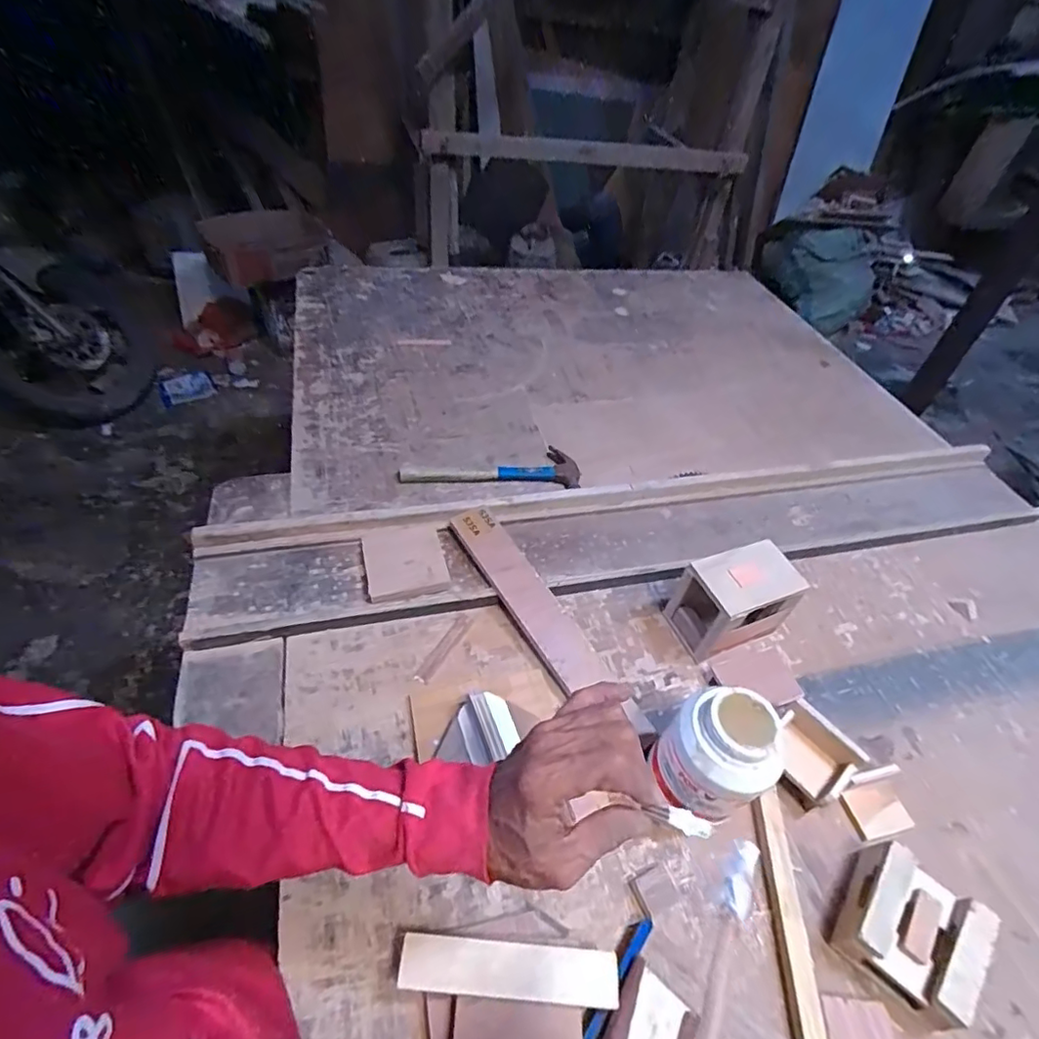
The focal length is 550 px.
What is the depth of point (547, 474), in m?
0.877
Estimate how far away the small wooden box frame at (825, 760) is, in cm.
59.5
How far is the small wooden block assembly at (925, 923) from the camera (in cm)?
50.1
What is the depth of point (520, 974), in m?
0.440
